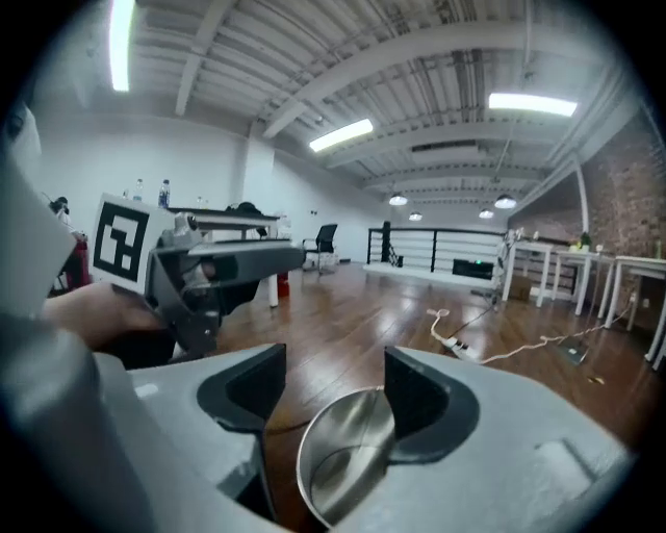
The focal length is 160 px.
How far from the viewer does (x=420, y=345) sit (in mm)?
776

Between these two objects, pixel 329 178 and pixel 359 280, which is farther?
pixel 329 178

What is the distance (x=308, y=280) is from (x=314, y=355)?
157.6 cm

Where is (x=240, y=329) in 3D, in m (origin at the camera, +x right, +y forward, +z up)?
(-0.591, 0.852, -0.382)

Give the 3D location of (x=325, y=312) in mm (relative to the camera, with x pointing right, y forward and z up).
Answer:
(-84, 1199, -351)

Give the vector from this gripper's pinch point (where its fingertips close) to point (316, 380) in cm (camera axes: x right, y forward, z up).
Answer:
(-6.9, 43.9, -39.6)

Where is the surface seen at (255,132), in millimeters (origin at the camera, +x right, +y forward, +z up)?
(-1476, 2153, 2484)

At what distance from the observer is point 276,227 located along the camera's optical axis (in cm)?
117.5

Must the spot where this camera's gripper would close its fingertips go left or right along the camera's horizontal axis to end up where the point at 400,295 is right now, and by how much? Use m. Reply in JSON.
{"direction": "right", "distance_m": 0.741}

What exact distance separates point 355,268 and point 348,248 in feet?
4.537

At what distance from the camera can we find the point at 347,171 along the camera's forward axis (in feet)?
14.380

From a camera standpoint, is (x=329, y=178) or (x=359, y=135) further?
(x=329, y=178)

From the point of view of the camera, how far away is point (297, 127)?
244.8 cm

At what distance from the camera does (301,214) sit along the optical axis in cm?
343.1

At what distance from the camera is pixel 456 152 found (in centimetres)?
227.7

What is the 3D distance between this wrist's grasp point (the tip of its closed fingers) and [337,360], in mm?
680

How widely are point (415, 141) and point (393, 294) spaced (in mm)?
2945

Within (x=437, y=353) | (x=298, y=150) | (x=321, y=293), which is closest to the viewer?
(x=437, y=353)

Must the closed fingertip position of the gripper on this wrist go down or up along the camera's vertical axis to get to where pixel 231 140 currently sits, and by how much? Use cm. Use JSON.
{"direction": "up", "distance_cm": 236.8}

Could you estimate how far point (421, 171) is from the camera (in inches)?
150.72

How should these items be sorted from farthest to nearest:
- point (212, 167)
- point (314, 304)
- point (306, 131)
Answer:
point (306, 131) > point (212, 167) > point (314, 304)

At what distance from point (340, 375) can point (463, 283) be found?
2.792 m

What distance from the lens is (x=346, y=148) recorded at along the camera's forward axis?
3.239 meters

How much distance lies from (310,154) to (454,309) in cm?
412.2

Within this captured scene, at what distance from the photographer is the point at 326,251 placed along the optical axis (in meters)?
2.777

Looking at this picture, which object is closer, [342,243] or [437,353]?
[437,353]

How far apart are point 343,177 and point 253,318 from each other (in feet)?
14.991
